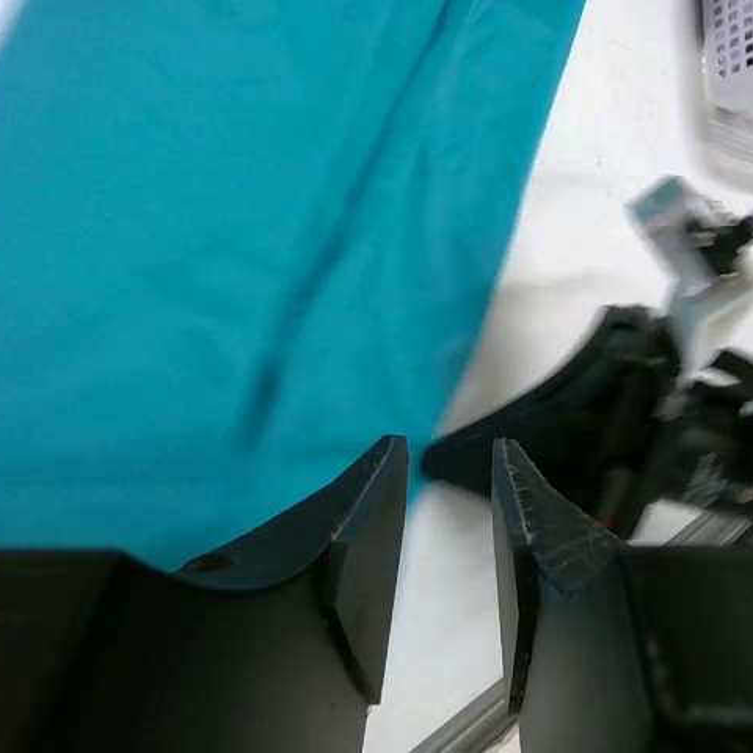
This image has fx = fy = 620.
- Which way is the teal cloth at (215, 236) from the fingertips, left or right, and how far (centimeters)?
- Left 9.3 centimeters
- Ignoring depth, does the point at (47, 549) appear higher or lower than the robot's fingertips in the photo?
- Lower
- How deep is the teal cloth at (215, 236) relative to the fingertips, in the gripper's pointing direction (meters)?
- 0.110 meters
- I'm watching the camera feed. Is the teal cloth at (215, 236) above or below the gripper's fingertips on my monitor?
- Above
